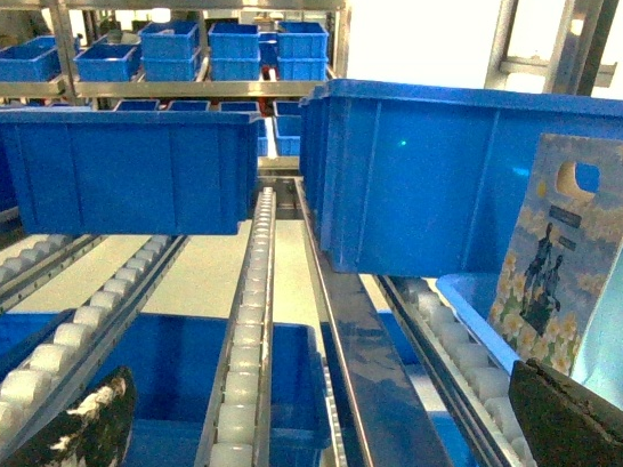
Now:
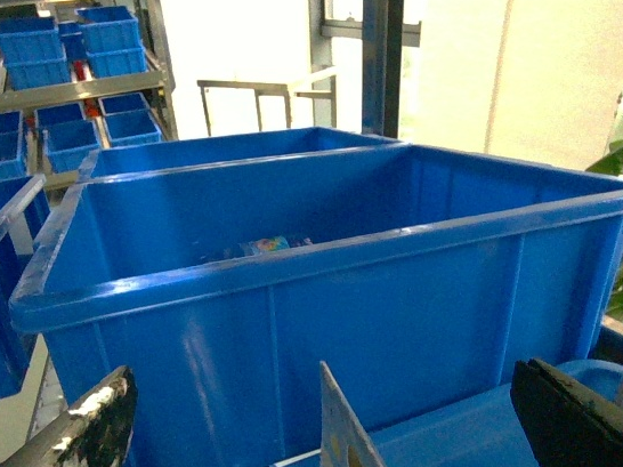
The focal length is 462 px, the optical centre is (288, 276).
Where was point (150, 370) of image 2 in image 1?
[399, 153]
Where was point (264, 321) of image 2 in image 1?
[485, 139]
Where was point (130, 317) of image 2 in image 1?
[402, 106]
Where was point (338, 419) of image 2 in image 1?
[555, 152]
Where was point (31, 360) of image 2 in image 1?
[242, 222]
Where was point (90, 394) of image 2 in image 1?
on the gripper
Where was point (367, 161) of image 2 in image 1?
hidden
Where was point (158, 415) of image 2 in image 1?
[391, 193]
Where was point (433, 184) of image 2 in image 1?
hidden
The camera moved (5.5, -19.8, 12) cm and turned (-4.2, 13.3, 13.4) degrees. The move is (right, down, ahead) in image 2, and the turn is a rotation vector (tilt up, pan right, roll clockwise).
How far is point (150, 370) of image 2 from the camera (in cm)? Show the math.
Match in image 1: (399, 153)
Lens distortion: small
Without the rotation = (399, 153) rotated by (4.2, -13.3, -13.4) degrees = (257, 109)
Parallax in y = 109 − 370 = -261 px
Pixels from centre = 109 − 276 = -167 px
Depth = (focal length × move down − pixels from centre × move ahead) ÷ parallax = (462 × (-19.8) − (-167) × 12) ÷ (-261) = (-9147.6 − (-2004)) ÷ (-261) = -7143.6 ÷ (-261) = 27.4 cm
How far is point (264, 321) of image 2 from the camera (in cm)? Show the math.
Match in image 1: (485, 139)
Lens distortion: small
Without the rotation = (485, 139) rotated by (4.2, -13.3, -13.4) degrees = (333, 82)
Parallax in y = 82 − 321 = -239 px
Pixels from centre = 82 − 276 = -194 px
Depth = (focal length × move down − pixels from centre × move ahead) ÷ parallax = (462 × (-19.8) − (-194) × 12) ÷ (-239) = (-9147.6 − (-2328)) ÷ (-239) = -6819.6 ÷ (-239) = 28.5 cm
